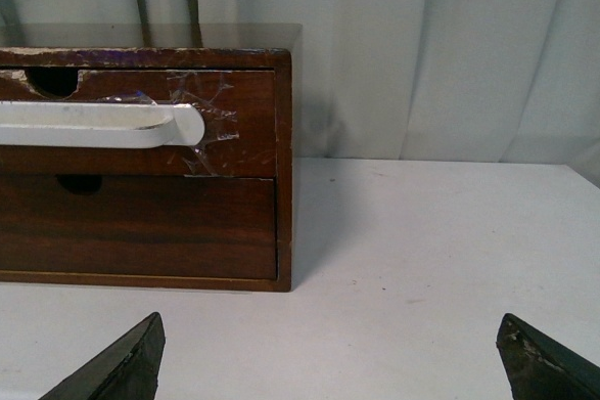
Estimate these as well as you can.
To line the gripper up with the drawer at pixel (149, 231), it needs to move 5 in left.
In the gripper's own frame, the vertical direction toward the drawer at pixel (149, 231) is down.
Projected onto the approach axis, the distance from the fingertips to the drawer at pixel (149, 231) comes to 9 in.
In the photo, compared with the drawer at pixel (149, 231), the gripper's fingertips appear lower.
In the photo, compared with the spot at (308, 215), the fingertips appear lower.
